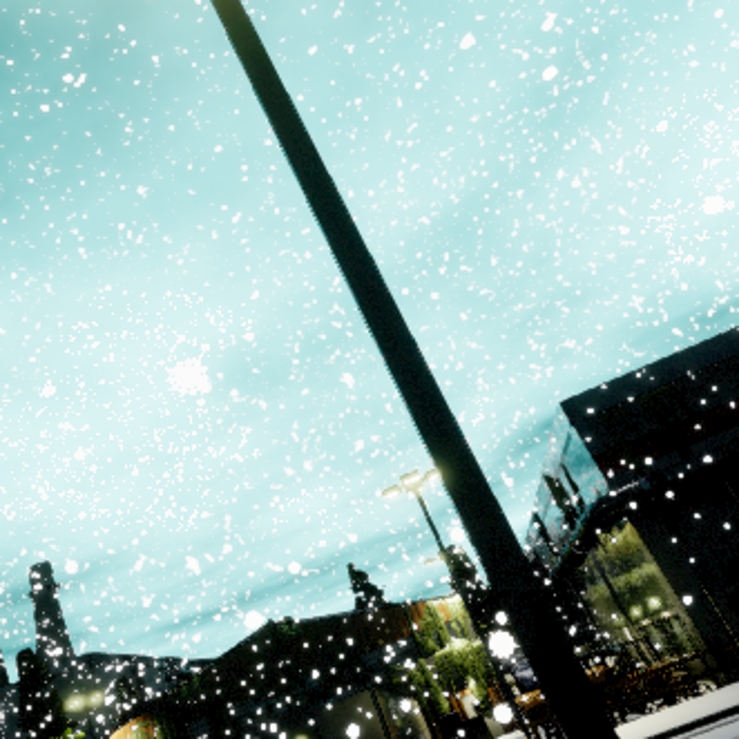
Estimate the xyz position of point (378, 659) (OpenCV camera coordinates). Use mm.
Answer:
(93, 17591, 44384)

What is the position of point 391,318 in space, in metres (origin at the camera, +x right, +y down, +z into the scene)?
(0.08, -0.27, 3.72)

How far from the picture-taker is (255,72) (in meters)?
4.53

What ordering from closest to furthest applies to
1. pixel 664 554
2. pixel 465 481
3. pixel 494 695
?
pixel 465 481 → pixel 664 554 → pixel 494 695

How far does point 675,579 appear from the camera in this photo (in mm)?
27609

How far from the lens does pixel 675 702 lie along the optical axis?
83.9 ft

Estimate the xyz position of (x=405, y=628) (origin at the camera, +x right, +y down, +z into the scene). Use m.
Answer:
(1.71, 15.75, 44.76)

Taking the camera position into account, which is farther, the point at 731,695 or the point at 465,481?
the point at 731,695

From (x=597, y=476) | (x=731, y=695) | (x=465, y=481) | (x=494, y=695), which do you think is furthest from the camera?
(x=494, y=695)

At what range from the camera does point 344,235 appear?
396cm

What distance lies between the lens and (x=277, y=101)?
441 centimetres

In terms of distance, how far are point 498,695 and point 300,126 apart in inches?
1733

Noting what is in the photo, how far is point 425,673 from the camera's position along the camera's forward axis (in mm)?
43369

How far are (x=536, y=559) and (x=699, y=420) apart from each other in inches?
1303

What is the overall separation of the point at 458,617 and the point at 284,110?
144ft

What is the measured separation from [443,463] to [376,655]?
4447 centimetres

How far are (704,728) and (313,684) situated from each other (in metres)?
28.9

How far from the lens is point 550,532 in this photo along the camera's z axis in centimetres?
4900

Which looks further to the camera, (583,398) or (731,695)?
(583,398)

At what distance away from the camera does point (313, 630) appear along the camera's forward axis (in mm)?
45324

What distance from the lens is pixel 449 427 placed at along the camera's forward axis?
347 centimetres

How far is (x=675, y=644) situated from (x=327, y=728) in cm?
1471

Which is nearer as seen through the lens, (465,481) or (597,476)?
(465,481)
